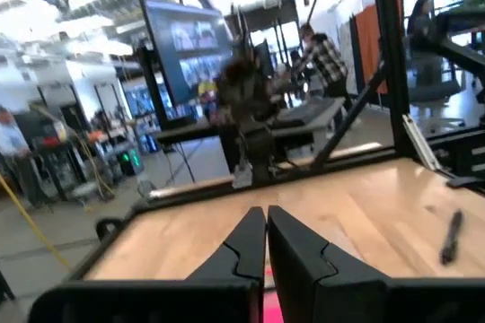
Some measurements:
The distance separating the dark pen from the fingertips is 399 mm.
